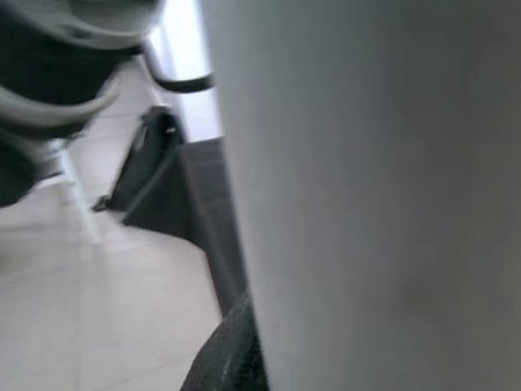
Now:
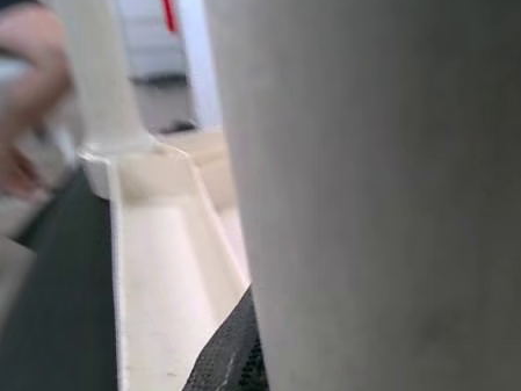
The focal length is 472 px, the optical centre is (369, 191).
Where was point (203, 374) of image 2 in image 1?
on the gripper
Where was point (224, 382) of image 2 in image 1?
on the gripper
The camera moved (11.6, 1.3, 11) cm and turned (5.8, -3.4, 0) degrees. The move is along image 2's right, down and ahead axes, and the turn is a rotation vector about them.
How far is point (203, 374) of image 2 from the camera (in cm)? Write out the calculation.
In image 1: it moves with the camera, so can't triangulate
Depth ≈ 6.4 cm
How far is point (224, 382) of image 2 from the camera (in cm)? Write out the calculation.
In image 1: it moves with the camera, so can't triangulate
Depth ≈ 6.1 cm
